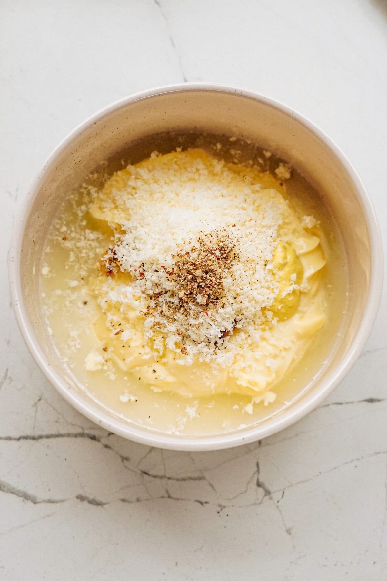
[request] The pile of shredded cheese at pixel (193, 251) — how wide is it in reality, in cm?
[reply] Roughly 8.5cm.
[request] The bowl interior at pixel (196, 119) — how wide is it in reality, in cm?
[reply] Roughly 14.8cm.
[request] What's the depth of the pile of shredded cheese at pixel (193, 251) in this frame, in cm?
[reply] Looks like 26.3cm.
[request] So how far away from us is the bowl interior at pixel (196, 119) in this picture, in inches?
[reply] It's about 11.0in away.
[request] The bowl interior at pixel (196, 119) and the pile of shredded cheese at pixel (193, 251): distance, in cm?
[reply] Estimated: 6.0cm.
